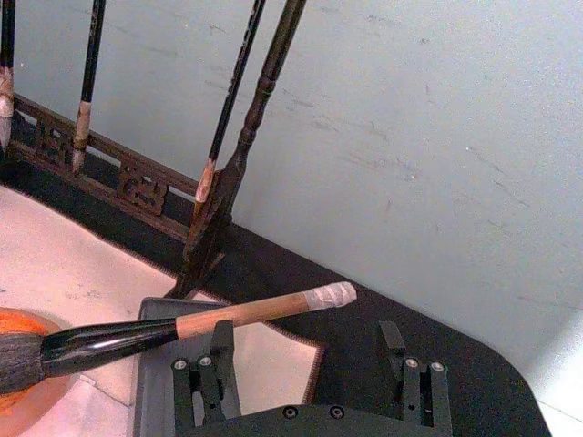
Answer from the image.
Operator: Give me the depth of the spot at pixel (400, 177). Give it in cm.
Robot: Estimated at 41.2 centimeters.
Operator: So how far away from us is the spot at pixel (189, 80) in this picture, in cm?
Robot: The depth is 44.1 centimeters.
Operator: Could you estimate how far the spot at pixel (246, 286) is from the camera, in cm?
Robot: Approximately 38.0 centimeters.
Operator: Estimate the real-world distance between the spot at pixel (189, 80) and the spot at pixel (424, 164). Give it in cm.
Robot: Around 29.7 centimeters, point to point.
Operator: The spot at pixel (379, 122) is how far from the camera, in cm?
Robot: It's 39.8 centimeters away.
